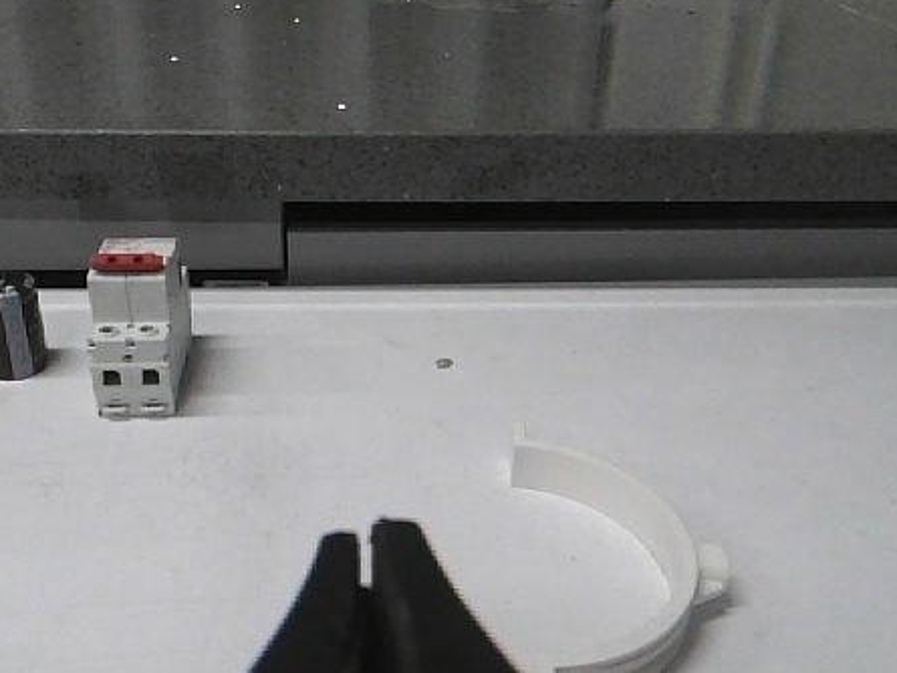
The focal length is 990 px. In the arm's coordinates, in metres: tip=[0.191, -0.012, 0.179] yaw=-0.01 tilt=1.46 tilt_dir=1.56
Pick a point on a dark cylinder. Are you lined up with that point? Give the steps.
Dark cylinder: pixel (7, 301)
Going straight down, the gripper lands: below the image
Gap right in the image ≈ -0.173 m
Gap up in the image ≈ 0.341 m
Image right, in the arm's axes = (cos(yaw), sin(yaw)) = (cos(-0.01), sin(-0.01)) = (1.000, -0.010)
Image up, in the arm's axes = (-sin(yaw), cos(yaw)) = (0.010, 1.000)
Move = gap right * image right + gap up * image up = -0.173 * (1.000, -0.010) + 0.341 * (0.010, 1.000) = (-0.170, 0.343) m
Goal = tip + move = (0.191, -0.012) + (-0.170, 0.343) = (0.021, 0.331) m
Length of the move = sqrt((-0.170)^2 + 0.343^2) = 0.383 m
Lined up (within 0.02 m)? 0.383 >= 0.02, so no
